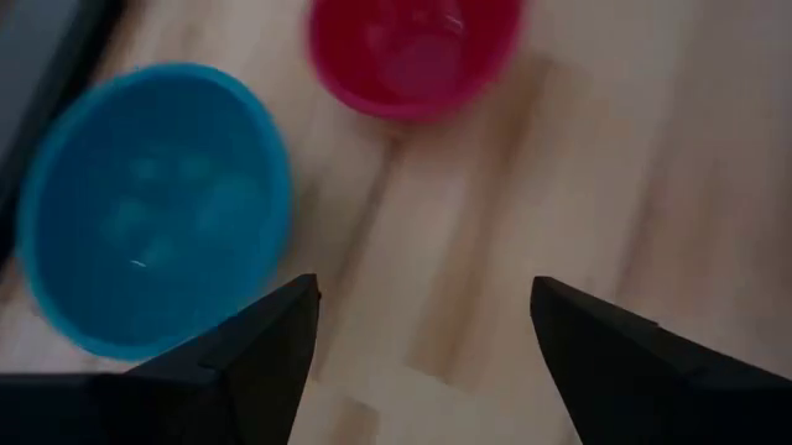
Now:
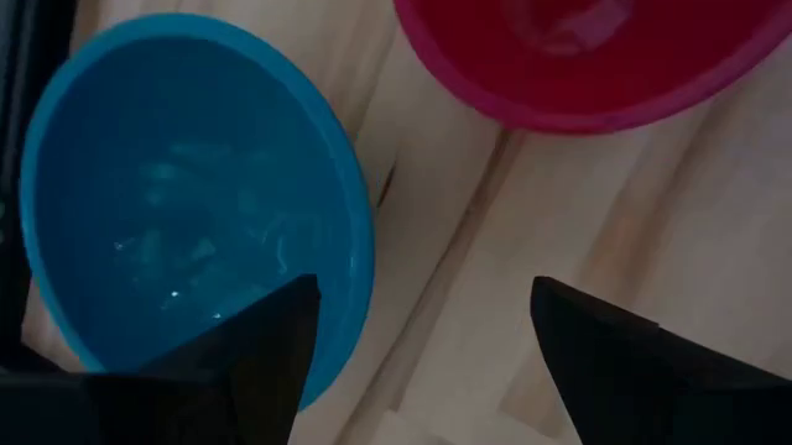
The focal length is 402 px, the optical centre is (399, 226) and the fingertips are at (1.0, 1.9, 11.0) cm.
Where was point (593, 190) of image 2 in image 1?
[450, 189]
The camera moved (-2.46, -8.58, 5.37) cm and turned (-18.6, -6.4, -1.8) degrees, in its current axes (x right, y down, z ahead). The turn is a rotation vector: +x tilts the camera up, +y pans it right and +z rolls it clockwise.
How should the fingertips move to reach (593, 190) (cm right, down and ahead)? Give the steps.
Same point in image 1: (450, 189)
Lens distortion: small
With the camera's turn undone = (450, 189) rotated by (18.6, 6.4, 1.8) degrees = (507, 48)
Parallax in y = 48 − 190 = -142 px
Pixels from centre = 48 − 226 = -178 px
Depth = (focal length × move down − pixels from centre × move ahead) ÷ parallax = (402 × (-8.58) − (-178) × 5.37) ÷ (-142) = (-3449.16 − (-955.86)) ÷ (-142) = -2493.3 ÷ (-142) = 17.6 cm
Right of the camera = (x − centre x) × depth ÷ focal length = (593 − 399) × 17.6 ÷ 402 = 8.5 cm
Down from the camera = (y − centre y) × depth ÷ focal length = (190 − 226) × 17.6 ÷ 402 = -1.6 cm
From the fingertips = (right, down, depth) − fingertips = (8.5, -1.6, 17.6) − (1.0, 1.9, 11.0) = (7.5, -3.5, 6.6) cm
Is that point where the fingertips would close? no
